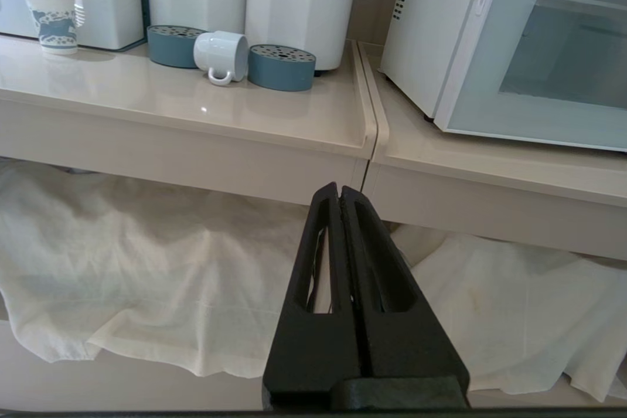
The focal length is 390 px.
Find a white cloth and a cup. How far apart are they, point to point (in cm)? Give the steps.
White cloth: at (140, 267), depth ≈ 76.0 cm
Cup: at (221, 47), depth ≈ 60.7 cm
Gap across the image ≈ 41.9 cm
Depth gap = 76.0 - 60.7 = 15.3 cm
Distance = √(gap across the image² + depth gap²) = √(41.9² + 15.3²) = 44.6 cm
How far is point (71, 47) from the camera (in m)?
0.644
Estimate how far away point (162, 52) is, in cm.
66.3
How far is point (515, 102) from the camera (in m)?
0.552
